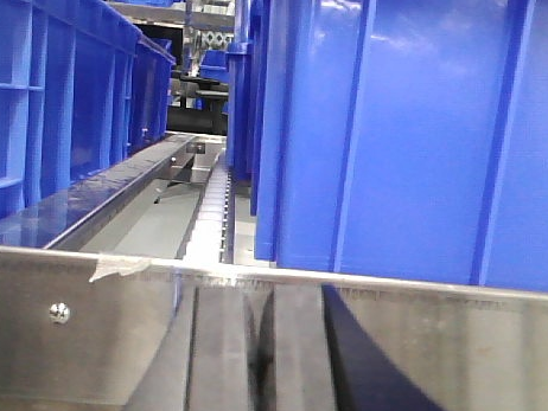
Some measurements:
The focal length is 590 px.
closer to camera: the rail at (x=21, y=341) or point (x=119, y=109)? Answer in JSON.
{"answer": "rail at (x=21, y=341)"}
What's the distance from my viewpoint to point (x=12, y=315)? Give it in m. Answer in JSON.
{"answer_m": 0.252}
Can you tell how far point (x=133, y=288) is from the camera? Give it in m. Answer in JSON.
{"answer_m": 0.254}
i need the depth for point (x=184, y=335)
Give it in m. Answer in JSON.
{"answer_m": 0.097}
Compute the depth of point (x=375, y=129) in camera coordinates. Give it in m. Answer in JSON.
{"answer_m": 0.271}
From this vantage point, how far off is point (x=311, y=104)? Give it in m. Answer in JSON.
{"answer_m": 0.269}
